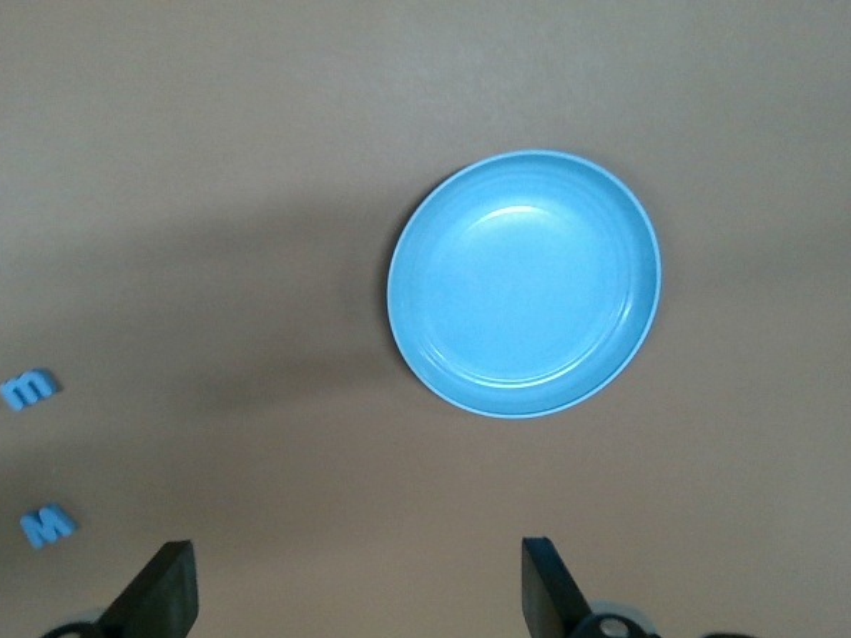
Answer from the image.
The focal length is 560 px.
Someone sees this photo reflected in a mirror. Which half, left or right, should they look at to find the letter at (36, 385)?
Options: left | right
right

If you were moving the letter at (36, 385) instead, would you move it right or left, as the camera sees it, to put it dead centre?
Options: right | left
right

